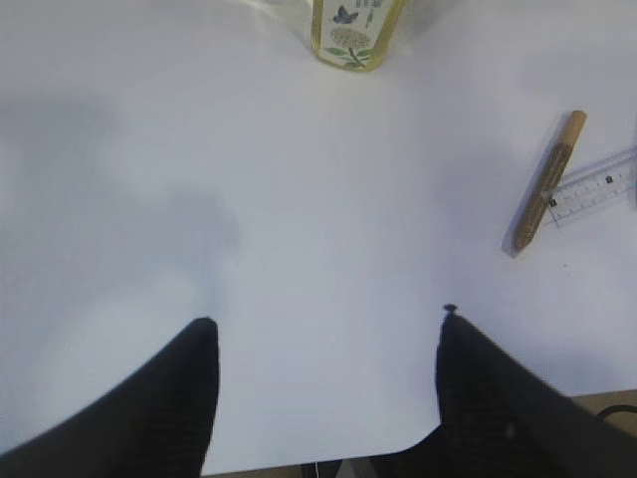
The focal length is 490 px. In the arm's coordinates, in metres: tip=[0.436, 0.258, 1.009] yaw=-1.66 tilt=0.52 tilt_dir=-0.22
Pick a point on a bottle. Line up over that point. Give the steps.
Bottle: at (357, 35)
Where the gripper would land: (298, 314)
Gap right in the picture ≈ 0.037 m
Gap up in the picture ≈ 0.192 m
Picture right, in the arm's axes = (cos(yaw), sin(yaw)) = (cos(-1.66), sin(-1.66)) = (-0.089, -0.996)
Picture up, in the arm's axes = (-sin(yaw), cos(yaw)) = (0.996, -0.089)
Move = gap right × picture right + gap up × picture up = 0.037 × (-0.089, -0.996) + 0.192 × (0.996, -0.089) = (0.188, -0.054) m
Goal = tip + move = (0.436, 0.258) + (0.188, -0.054) = (0.624, 0.204) m
Length of the move = √(0.188² + (-0.054)²) = 0.196 m
Lined up before moving (within 0.02 m)? 0.196 ≥ 0.02, so no
